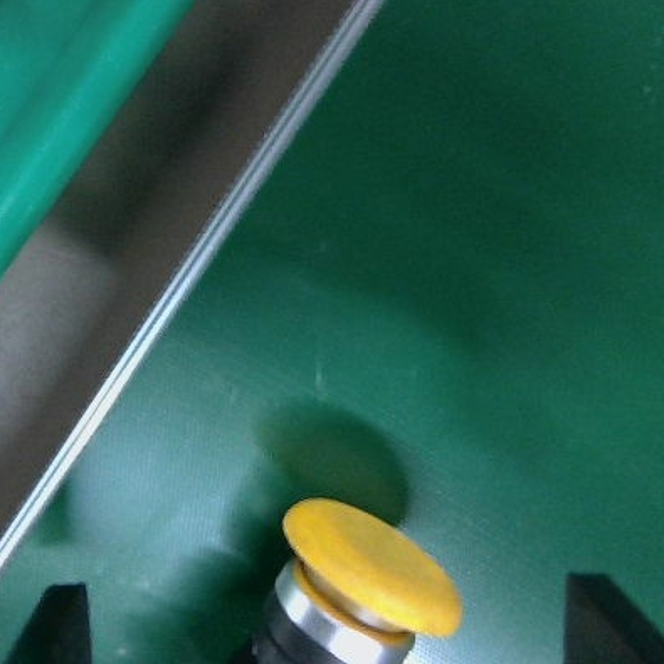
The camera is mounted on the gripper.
> Need the left-right offset of the yellow button wrt the fingertips.
Right by 0.5 centimeters
> As the gripper's camera sees it, which way, up or down, to aim at the yellow button?
Up
